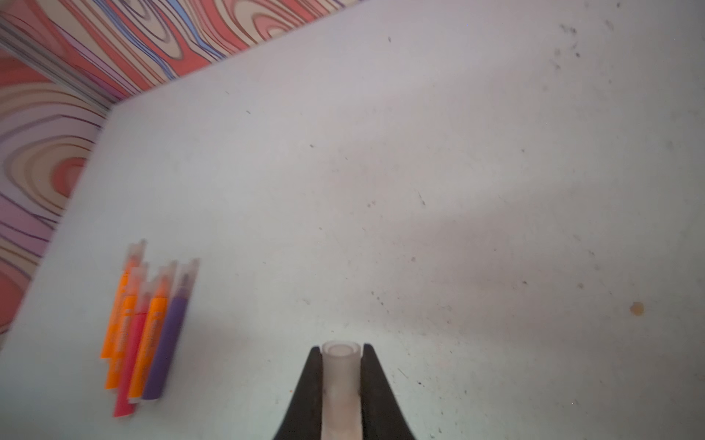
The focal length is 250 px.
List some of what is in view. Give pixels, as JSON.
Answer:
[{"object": "clear pen cap", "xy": [340, 384]}]

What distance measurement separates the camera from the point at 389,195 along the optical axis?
23.3cm

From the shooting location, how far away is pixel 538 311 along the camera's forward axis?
0.164 metres

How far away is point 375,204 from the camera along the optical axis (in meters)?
0.236

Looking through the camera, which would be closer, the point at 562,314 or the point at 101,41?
the point at 562,314

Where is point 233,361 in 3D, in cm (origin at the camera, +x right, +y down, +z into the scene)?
(-10.0, 12.8, 23.6)

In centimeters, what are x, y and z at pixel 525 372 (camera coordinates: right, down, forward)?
(11.9, 9.1, 15.6)

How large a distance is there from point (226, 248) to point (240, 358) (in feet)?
0.371

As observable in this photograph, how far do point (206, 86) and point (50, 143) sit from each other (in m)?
0.383

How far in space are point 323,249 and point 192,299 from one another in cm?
16.9

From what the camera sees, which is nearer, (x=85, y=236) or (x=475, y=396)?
(x=475, y=396)

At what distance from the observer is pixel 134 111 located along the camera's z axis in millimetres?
525

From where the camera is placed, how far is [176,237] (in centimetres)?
33.1

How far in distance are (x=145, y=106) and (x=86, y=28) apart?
14.7cm

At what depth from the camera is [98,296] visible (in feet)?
1.155

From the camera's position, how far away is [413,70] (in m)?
0.274

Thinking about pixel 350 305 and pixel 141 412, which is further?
pixel 141 412

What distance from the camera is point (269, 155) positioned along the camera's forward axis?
1.035 ft
